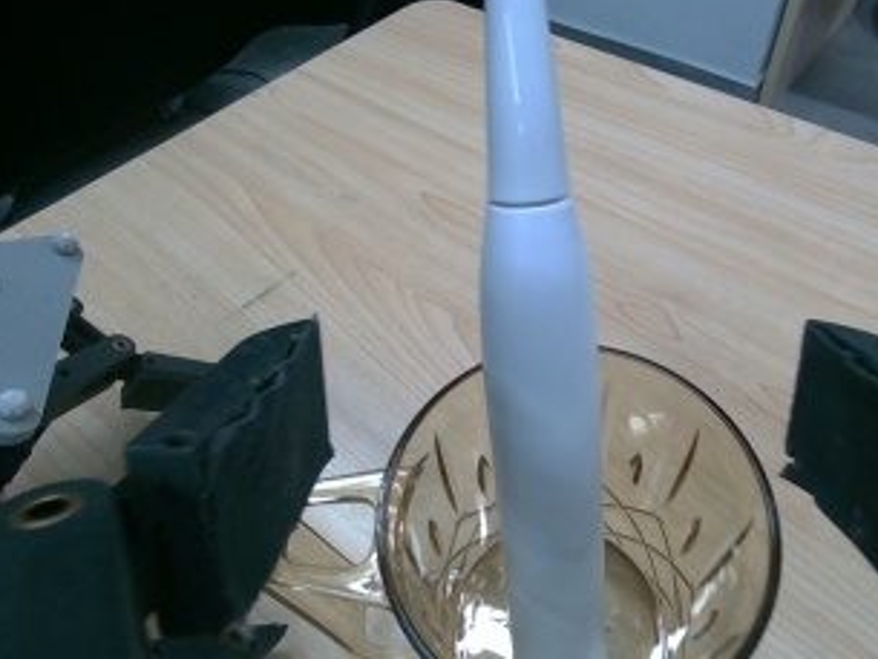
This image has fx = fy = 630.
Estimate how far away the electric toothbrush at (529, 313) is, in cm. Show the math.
Actual size ~ 2.1 cm
Edges: (483, 316), (592, 311)
Size in the image = sqrt((592 - 483)**2 + (316 - 311)**2) = 109 px
Depth = focal length * actual size / size in the image = 630 * 2.1 / 109 = 12.1 cm
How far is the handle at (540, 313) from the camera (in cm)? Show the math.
Actual size ~ 2.2 cm
Edges: (480, 318), (592, 310)
Size in the image = sqrt((592 - 480)**2 + (318 - 310)**2) = 112 px
Depth = focal length * actual size / size in the image = 630 * 2.2 / 112 = 12.4 cm
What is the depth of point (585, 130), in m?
0.363
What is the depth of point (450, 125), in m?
0.369
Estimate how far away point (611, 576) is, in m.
0.201
